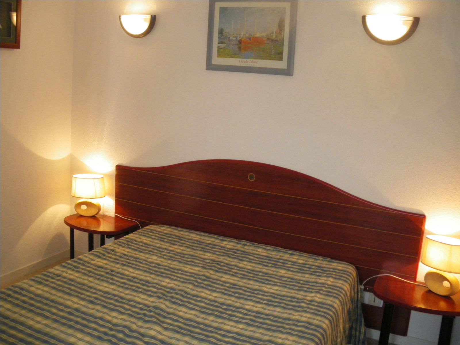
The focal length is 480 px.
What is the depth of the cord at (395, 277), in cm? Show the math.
Opposite edges: (360, 286), (426, 285)
Real size ≈ 38.2 cm
Size in pixels = √((426 − 360)² + (286 − 285)²) = 66 px
Depth = focal length × real size / size in pixels = 480 × 38.2 / 66 = 277.8 cm
